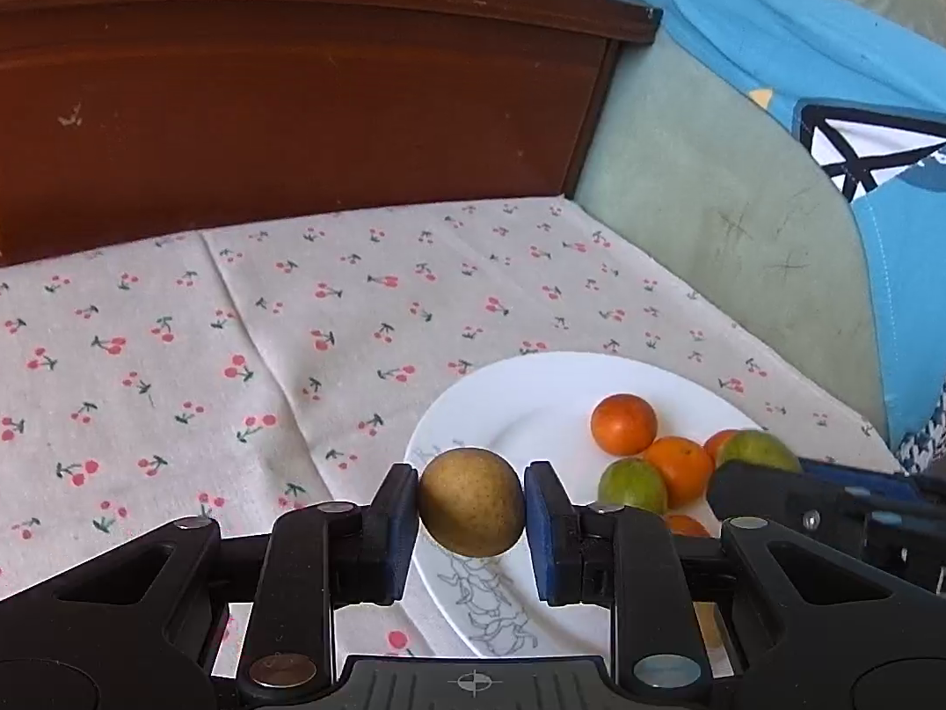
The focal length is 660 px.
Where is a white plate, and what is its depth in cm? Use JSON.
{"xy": [529, 395], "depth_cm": 31.6}
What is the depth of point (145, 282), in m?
0.321
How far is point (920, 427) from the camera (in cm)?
34.8
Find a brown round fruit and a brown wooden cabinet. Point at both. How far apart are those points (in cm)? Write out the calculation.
Brown round fruit: at (472, 502), depth ≈ 13.7 cm
Brown wooden cabinet: at (283, 100), depth ≈ 36.9 cm
Difference in the image plane ≈ 20.7 cm
Depth difference = 36.9 − 13.7 = 23.2 cm
Straight-line distance = √(difference in the image plane² + depth difference²) = √(20.7² + 23.2²) = 31.1 cm
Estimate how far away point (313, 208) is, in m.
0.425
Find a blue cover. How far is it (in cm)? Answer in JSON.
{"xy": [872, 135], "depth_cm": 32.0}
